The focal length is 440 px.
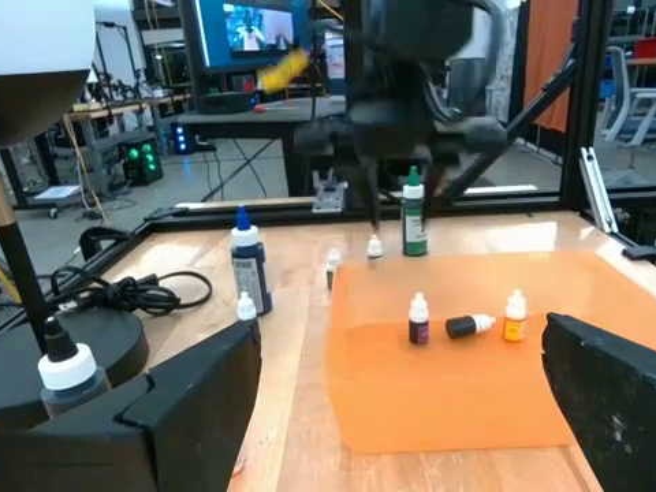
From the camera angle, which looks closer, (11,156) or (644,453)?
(644,453)

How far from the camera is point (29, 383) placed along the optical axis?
1.184ft

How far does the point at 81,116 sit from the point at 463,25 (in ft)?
11.577

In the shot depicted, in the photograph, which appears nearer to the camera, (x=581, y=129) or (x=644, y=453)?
(x=644, y=453)

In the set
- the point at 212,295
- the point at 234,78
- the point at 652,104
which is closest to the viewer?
the point at 212,295

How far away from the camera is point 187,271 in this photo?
57.8 centimetres

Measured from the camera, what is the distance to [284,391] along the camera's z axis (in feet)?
1.179

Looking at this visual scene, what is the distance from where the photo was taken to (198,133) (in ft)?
4.087

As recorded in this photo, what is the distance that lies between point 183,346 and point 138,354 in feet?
0.143

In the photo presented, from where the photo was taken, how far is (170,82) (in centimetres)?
410.0

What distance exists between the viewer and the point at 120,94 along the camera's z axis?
3.680 m

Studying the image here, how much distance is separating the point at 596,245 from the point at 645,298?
286 mm

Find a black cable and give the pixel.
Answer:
[137,293]

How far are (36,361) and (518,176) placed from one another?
10.319 ft

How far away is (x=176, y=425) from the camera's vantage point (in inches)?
2.68

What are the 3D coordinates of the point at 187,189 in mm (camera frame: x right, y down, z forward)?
(-1124, -457, 3661)

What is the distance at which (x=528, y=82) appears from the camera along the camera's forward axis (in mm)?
4223

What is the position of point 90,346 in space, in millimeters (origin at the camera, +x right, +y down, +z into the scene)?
(-209, 89, 403)
